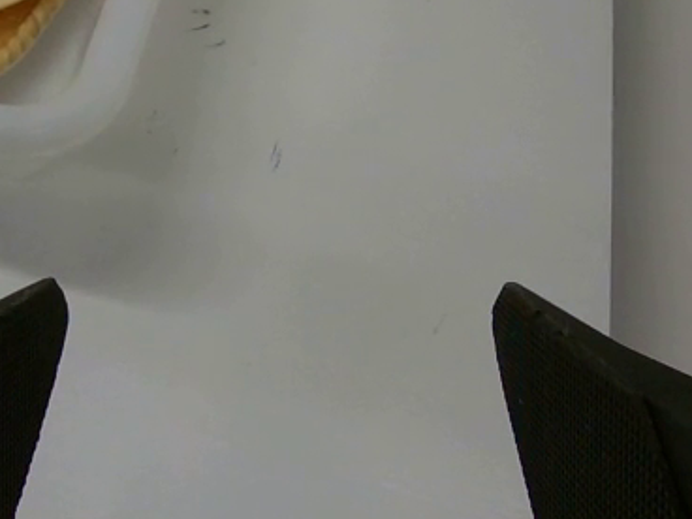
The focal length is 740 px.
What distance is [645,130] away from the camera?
0.540 meters

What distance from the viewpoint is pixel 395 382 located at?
1.319 ft

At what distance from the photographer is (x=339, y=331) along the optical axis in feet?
1.303

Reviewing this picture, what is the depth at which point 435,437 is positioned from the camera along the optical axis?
40.2 cm

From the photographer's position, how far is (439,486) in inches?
15.54

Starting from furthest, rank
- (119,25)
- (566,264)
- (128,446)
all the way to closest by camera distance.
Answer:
1. (566,264)
2. (128,446)
3. (119,25)

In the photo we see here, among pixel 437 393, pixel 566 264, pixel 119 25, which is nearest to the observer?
pixel 119 25

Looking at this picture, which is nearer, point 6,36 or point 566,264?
point 6,36

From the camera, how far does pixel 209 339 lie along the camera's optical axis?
36.8cm

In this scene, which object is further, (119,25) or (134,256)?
(134,256)

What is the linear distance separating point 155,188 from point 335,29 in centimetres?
16.3

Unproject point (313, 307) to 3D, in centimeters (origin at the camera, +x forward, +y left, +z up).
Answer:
(39.5, 1.8, -2.5)

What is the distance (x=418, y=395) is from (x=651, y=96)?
0.987ft

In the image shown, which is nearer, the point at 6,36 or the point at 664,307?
the point at 6,36

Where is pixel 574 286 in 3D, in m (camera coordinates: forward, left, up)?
(0.471, -0.142, -0.016)

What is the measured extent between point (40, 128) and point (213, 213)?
0.152 metres

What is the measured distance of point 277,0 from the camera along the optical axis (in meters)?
0.445

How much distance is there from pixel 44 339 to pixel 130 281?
0.753ft

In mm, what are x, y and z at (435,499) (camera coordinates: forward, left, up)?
(392, -45, -123)

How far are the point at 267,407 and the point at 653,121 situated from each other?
0.352 m

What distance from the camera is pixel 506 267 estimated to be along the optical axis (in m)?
0.454

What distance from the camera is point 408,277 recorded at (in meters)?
0.424

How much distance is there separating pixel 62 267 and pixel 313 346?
5.18 inches
